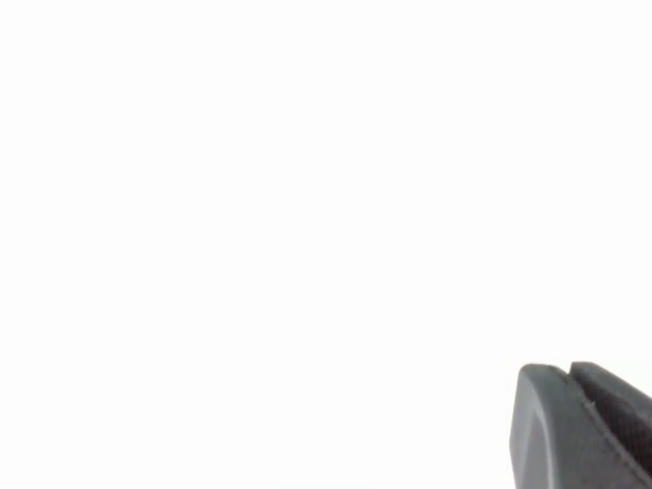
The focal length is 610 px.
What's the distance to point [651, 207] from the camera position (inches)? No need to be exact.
15

